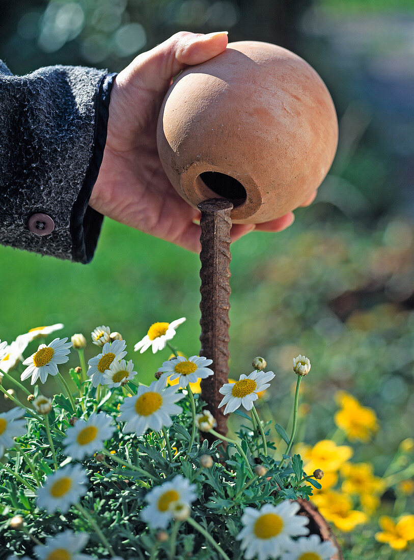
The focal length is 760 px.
Q1. Check whether the distance from the camera to the coat cuff is below 30 centimeters. Return a boolean.
A1. False

Q2. Which is at less depth: the round clay pot at 247,132 or pixel 159,207?
A2. The round clay pot at 247,132.

Q3. Need depth of the flower stem at 294,415 from the camera. (Unit: cm)
A3. 38.5 centimeters.

Q4. the depth at pixel 215,234? (Unit: cm)
A4. 40.6 centimeters.

Q5. Does pixel 154,200 lie farther from the camera than the rusty metal rod? Return a boolean.
A5. True

Q6. Estimate the real-world distance between the round clay pot at 247,132 and the rusty metal rod at 215,299. (Unit: cm)
A6. 9.1 centimeters.

Q7. what's the real distance the flower stem at 294,415 to the coat cuff at 82,207
(Unit: cm)
A7. 17.2 centimeters.

